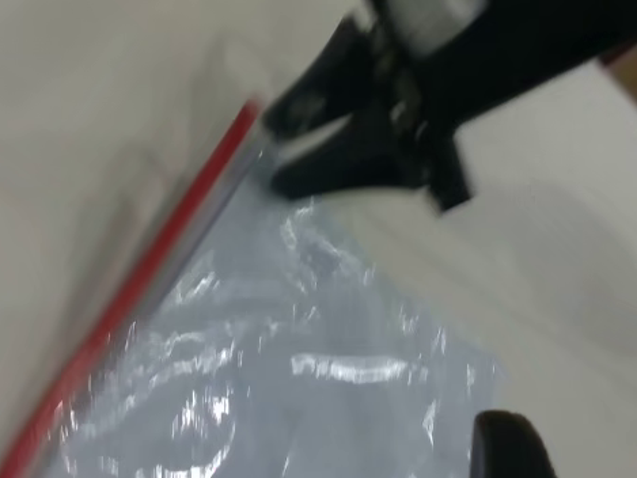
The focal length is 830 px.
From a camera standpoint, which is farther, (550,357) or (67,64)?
(550,357)

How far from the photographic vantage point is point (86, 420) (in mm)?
371

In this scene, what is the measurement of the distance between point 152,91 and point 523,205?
29.4 cm

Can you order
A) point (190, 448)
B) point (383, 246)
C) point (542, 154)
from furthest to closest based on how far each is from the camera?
point (542, 154)
point (383, 246)
point (190, 448)

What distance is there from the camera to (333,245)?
487mm

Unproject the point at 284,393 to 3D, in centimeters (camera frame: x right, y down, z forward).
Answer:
(-1.8, 8.0, 42.9)

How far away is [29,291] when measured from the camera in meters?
0.38

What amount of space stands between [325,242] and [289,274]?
3.7 centimetres

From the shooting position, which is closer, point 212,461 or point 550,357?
point 212,461

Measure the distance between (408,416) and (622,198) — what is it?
1.137 ft

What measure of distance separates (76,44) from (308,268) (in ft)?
0.56

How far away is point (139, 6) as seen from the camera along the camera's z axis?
1.577ft

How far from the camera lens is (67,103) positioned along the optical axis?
1.408ft

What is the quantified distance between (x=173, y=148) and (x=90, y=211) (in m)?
0.06

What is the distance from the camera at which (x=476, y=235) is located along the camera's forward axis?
57.0cm

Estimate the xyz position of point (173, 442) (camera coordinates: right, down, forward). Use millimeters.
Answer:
(-68, 96, 389)

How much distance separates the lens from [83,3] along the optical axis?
460 mm

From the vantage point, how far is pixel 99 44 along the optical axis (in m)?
0.45

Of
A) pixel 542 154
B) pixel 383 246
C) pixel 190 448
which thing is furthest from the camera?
pixel 542 154

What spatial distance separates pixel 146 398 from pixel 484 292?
0.830ft

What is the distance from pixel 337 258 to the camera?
48.5 centimetres

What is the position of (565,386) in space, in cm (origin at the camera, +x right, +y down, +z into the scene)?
(17.0, 10.2, 56.9)

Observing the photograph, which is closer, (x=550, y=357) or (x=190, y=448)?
(x=190, y=448)
